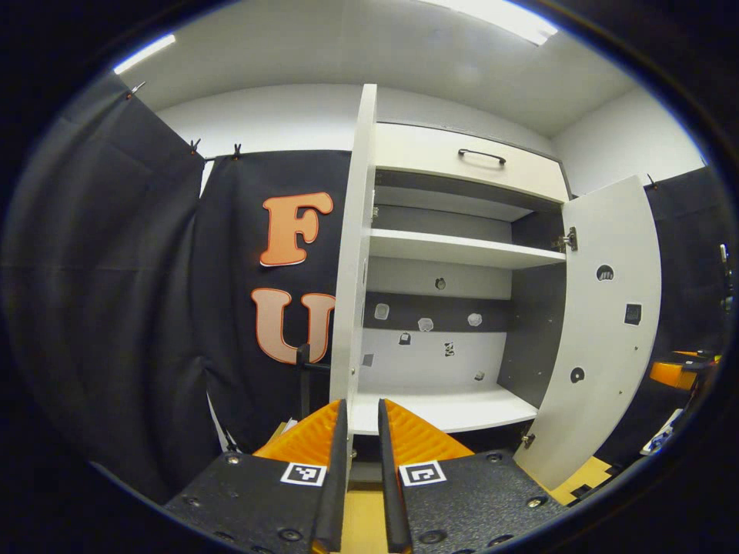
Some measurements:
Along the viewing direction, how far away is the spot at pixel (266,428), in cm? 84
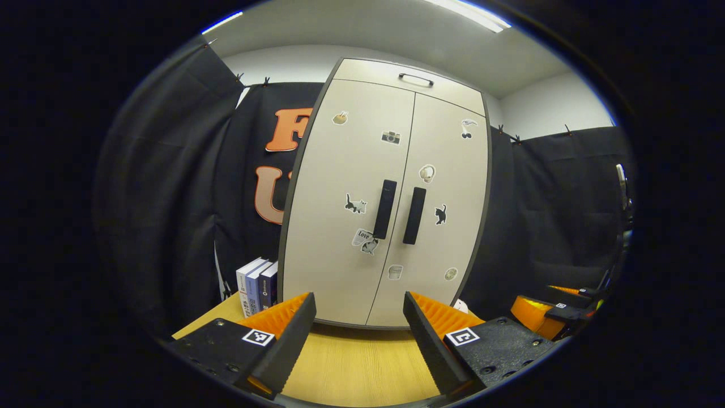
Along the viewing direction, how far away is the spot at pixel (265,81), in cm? 81
